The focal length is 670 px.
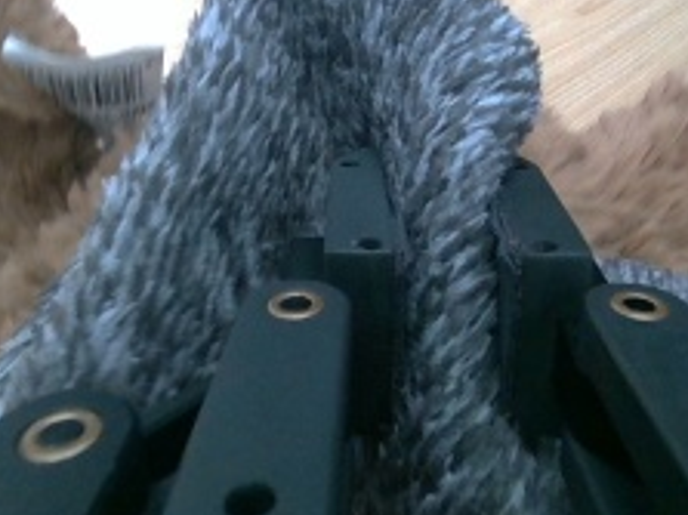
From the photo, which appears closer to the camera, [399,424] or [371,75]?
[399,424]

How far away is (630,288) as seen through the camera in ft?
0.250

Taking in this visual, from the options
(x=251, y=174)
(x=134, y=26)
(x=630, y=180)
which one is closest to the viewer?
(x=251, y=174)

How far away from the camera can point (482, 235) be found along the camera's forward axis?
9.0cm

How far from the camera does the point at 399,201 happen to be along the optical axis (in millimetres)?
96

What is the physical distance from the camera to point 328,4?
0.116 meters

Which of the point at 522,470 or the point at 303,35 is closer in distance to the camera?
the point at 522,470

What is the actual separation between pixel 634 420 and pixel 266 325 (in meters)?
0.038

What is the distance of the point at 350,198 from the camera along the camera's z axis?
9.4 centimetres

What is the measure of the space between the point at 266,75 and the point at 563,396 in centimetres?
7.0

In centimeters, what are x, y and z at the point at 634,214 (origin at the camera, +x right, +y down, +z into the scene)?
(6.2, -0.9, 13.9)

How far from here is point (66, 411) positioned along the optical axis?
6.6cm

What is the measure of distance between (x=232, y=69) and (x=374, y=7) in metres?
0.026

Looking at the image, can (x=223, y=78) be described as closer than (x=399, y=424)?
No

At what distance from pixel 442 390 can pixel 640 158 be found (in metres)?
0.090

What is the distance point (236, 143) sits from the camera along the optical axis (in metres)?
0.107

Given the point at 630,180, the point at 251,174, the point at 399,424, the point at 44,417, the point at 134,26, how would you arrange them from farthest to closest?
the point at 134,26, the point at 630,180, the point at 251,174, the point at 399,424, the point at 44,417

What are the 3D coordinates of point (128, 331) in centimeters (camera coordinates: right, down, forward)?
(-3.0, 1.0, 9.6)

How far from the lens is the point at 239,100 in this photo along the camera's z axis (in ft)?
0.360

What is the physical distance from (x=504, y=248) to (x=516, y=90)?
0.091 feet

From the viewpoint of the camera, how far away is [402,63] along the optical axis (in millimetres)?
105

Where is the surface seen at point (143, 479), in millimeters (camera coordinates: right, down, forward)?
(-19, 21, 66)

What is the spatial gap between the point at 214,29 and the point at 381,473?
0.076 metres
